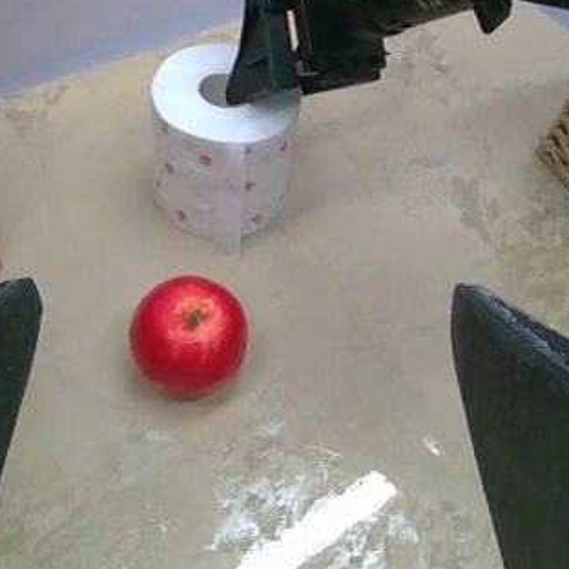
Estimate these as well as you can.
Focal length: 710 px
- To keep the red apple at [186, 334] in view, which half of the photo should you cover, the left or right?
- Right.
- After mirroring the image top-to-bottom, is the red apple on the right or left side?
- Left.
